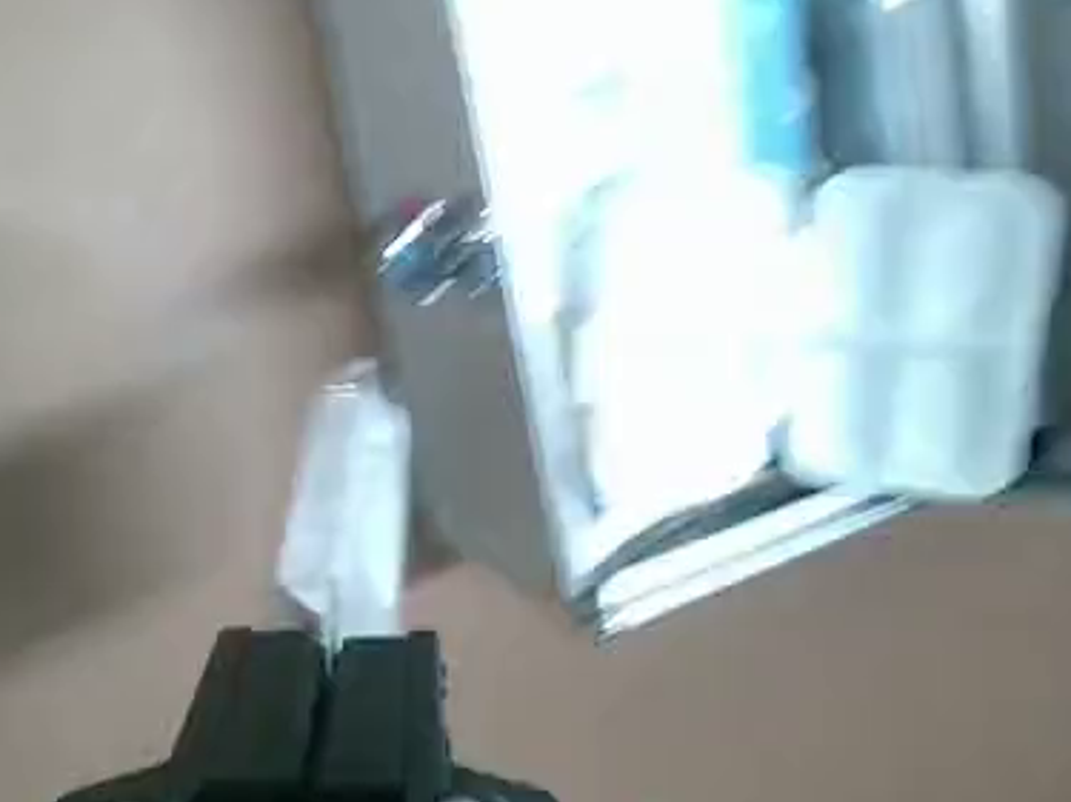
Actual length of the lumpy white triangular bandage at pixel (918, 366), please. Report lengths in centimeters. A rough figure will do.
=> 11 centimetres
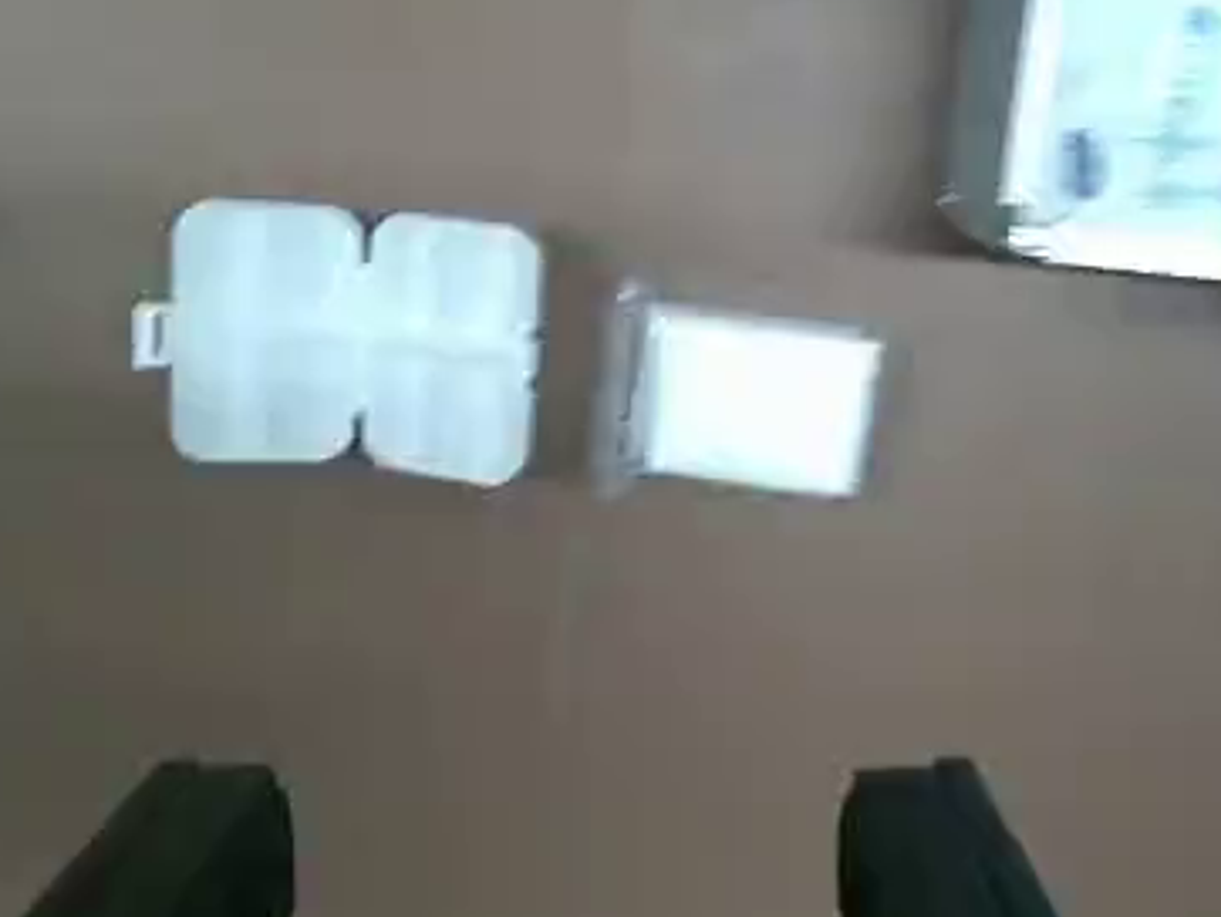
Actual length of the medicine box at pixel (268, 338), please. Report lengths in centimeters. A rough figure will do.
=> 17 centimetres
